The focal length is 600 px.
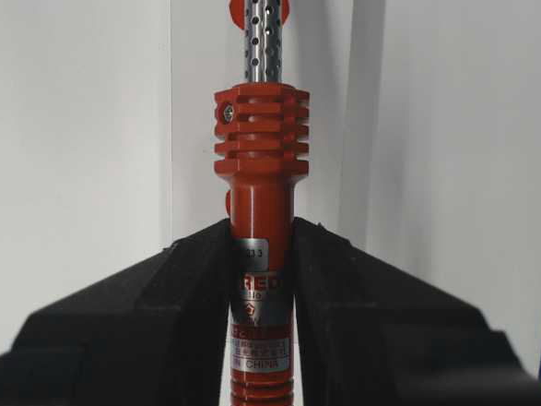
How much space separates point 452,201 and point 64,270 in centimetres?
14.4

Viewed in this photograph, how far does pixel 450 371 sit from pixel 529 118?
0.165 m

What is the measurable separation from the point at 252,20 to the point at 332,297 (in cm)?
8.9

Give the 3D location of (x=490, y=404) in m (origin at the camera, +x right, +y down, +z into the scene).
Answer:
(0.024, 0.022, 0.064)

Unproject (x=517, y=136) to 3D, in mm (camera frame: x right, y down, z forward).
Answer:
(87, -23, 212)

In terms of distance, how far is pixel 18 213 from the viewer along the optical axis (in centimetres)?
21.5

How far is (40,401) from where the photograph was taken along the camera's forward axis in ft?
0.212

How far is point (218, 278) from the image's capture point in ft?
0.406

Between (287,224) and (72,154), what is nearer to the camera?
(287,224)

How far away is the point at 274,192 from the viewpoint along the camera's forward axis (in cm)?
14.7

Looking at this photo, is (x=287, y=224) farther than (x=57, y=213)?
No

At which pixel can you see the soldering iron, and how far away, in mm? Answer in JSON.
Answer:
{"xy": [259, 170], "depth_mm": 143}

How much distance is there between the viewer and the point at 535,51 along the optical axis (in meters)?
0.205

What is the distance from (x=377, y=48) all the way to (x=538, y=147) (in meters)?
0.068

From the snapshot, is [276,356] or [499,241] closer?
[276,356]

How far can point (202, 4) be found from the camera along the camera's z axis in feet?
0.624

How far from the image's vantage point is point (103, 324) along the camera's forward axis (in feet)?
0.254

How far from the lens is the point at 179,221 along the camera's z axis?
200 millimetres
